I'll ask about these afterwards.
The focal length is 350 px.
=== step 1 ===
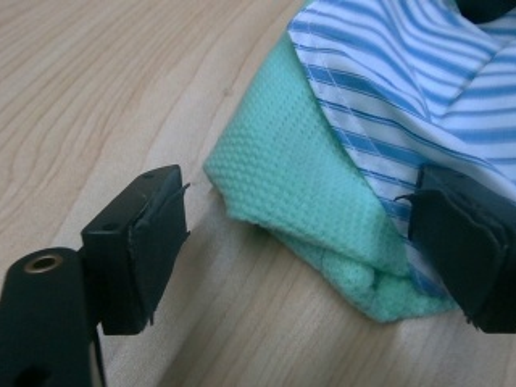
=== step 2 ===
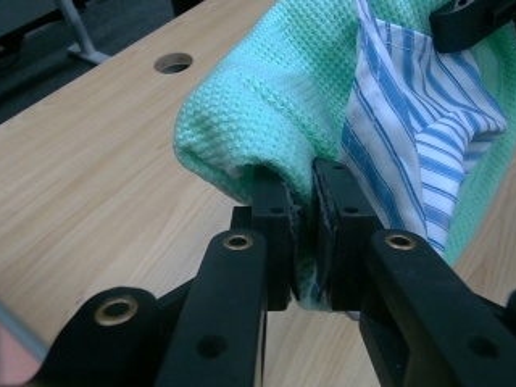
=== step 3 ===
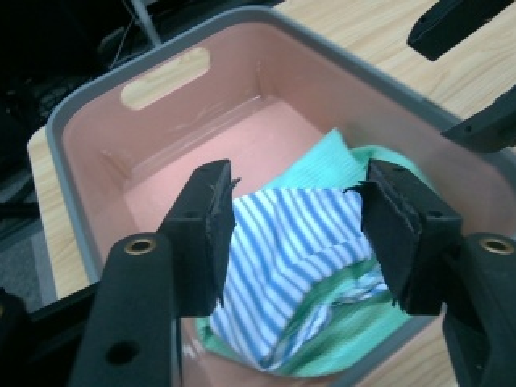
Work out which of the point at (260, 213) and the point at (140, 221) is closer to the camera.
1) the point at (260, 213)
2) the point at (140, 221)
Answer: 1
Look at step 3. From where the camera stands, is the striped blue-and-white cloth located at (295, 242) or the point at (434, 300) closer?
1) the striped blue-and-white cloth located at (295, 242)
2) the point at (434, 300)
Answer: 2
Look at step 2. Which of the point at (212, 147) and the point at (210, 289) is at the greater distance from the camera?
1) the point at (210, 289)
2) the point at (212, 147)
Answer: 2
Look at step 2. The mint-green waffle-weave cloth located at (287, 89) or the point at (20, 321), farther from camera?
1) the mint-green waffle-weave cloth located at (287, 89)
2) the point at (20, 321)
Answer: 2
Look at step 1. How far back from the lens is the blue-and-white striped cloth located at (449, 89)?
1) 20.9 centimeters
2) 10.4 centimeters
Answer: 2
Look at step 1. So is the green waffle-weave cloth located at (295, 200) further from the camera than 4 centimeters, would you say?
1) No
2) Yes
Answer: 2
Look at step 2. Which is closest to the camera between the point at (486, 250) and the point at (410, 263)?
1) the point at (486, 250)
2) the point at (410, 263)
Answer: 2
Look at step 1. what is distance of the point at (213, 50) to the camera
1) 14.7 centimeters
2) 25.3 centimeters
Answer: 1
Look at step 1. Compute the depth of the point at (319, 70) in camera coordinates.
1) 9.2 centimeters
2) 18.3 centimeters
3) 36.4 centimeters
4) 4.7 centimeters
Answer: 1
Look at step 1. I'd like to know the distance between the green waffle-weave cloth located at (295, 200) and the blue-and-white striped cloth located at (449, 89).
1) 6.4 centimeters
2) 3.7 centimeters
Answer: 1
